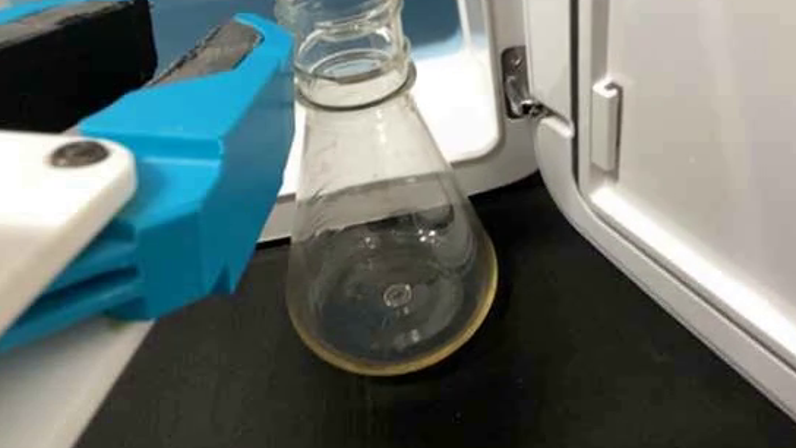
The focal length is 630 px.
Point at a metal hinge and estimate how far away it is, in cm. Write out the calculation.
Pixel: (520, 104)
Endpoints: (505, 50), (529, 116)
Size in the image = sqrt((529 - 505)**2 + (116 - 50)**2) = 70 px
Actual size ~ 2.8 cm
Distance = focal length * actual size / size in the image = 630 * 2.8 / 70 = 25.2 cm
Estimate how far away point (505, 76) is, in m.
0.258
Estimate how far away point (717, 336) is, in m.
0.221
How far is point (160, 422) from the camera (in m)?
0.247
